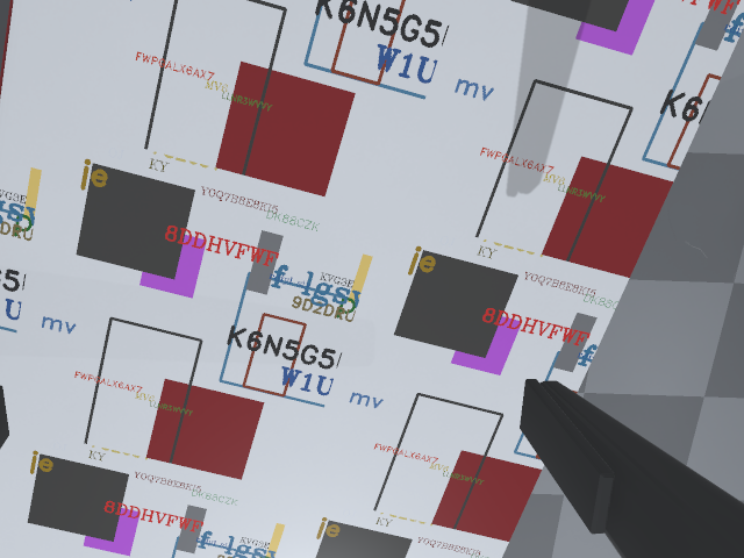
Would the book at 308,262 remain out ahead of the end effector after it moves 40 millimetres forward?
Nope
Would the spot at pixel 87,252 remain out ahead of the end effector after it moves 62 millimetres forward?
Nope
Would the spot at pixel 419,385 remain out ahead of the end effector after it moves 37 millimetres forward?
Nope
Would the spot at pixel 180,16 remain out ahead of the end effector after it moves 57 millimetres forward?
Nope
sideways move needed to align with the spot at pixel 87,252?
4.0 centimetres to the left.
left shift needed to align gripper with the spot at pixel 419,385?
Nope
